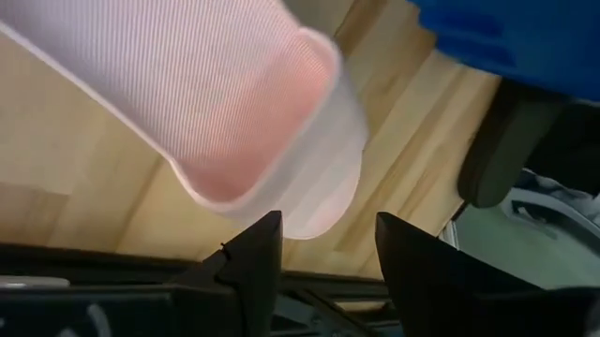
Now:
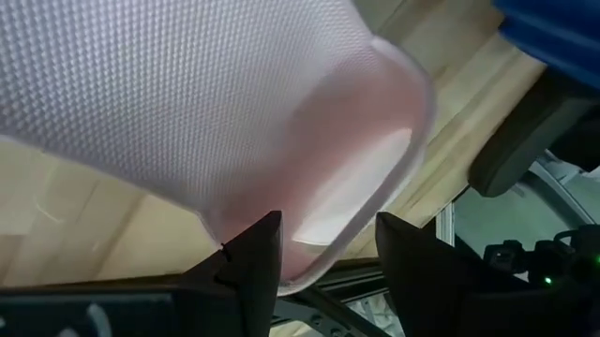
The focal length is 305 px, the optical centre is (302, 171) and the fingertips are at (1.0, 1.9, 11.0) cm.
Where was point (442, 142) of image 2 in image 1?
[416, 149]
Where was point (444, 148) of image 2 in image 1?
[421, 156]
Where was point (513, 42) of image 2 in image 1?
[447, 55]
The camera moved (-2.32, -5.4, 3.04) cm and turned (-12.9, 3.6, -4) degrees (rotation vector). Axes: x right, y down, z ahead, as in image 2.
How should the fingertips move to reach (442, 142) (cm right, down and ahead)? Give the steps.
Same point in image 1: (416, 149)
Lens distortion: small
Without the rotation = (416, 149) rotated by (12.9, -3.6, 4) degrees = (402, 87)
Disparity in y = 87 - 142 = -55 px
Pixels from centre = 87 - 171 = -84 px
Depth = (focal length × move down - pixels from centre × move ahead) / disparity = (305 × (-5.4) - (-84) × 3.04) / (-55) = (-1647 - (-255.36)) / (-55) = -1391.64 / (-55) = 25.3 cm
Right of the camera = (x - centre x) × depth / focal length = (442 - 302) × 25.3 / 305 = 11.6 cm
Down from the camera = (y - centre y) × depth / focal length = (142 - 171) × 25.3 / 305 = -2.4 cm
Offset = (right, down, depth) - fingertips = (11.6, -2.4, 25.3) - (1.0, 1.9, 11.0) = (10.6, -4.3, 14.3) cm
Would the fingertips close on that exact spot? no
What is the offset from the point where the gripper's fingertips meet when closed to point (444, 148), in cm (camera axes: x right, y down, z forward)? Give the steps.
Same point in image 1: (421, 156)
Lens distortion: small
Without the rotation = (421, 156) rotated by (12.9, -3.6, 4) degrees = (406, 94)
Disparity in y = 94 - 148 = -54 px
Pixels from centre = 94 - 171 = -77 px
Depth = (focal length × move down - pixels from centre × move ahead) / disparity = (305 × (-5.4) - (-77) × 3.04) / (-54) = (-1647 - (-234.08)) / (-54) = -1412.92 / (-54) = 26.2 cm
Right of the camera ≈ 12.4 cm
Down from the camera ≈ -2.0 cm
Offset = (right, down, depth) - fingertips = (12.4, -2.0, 26.2) - (1.0, 1.9, 11.0) = (11.4, -3.9, 15.2) cm
Would the fingertips close on that exact spot? no
